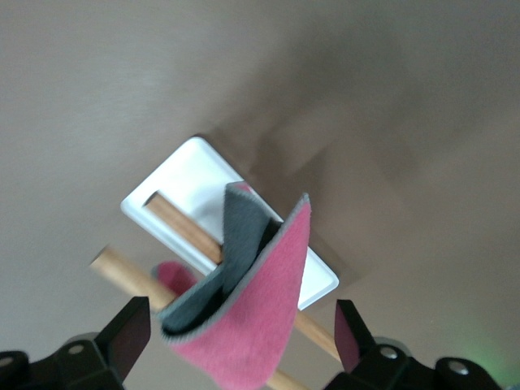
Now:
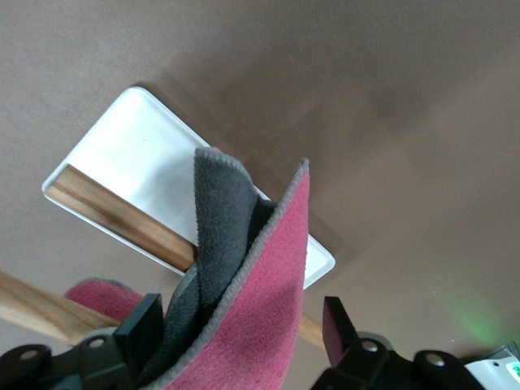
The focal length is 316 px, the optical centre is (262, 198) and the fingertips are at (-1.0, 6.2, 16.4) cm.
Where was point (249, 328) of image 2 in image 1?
[254, 311]
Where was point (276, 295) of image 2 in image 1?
[276, 291]
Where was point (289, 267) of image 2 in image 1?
[287, 272]
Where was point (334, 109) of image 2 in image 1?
[337, 156]
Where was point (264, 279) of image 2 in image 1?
[267, 278]
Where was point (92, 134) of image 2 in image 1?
[162, 167]
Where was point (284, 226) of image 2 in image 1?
[285, 242]
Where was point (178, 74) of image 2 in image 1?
[225, 129]
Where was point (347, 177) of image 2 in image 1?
[349, 212]
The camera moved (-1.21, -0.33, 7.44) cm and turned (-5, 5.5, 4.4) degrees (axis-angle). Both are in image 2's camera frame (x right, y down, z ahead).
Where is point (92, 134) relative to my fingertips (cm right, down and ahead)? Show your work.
Same point in image 1: (162, 167)
Lens distortion: small
With the camera's turn undone = (162, 167) rotated by (5, -5.5, -4.4) degrees = (123, 147)
Parallax in x = 123 - 92 = 31 px
Pixels from centre = 123 - 262 = -139 px
Depth = (focal length · move right - pixels from centre · move ahead) / parallax = (316 · (-1.21) - (-139) · 7.44) / 31 = (-382.36 - (-1034.16)) / 31 = 651.8 / 31 = 21.0 cm
Right of the camera ≈ -11.5 cm
Down from the camera ≈ -4.3 cm
Offset = (right, down, depth) - fingertips = (-11.5, -4.3, 21.0) - (-1.0, 6.2, 16.4) = (-10.5, -10.5, 4.6) cm
Between the fingers? no
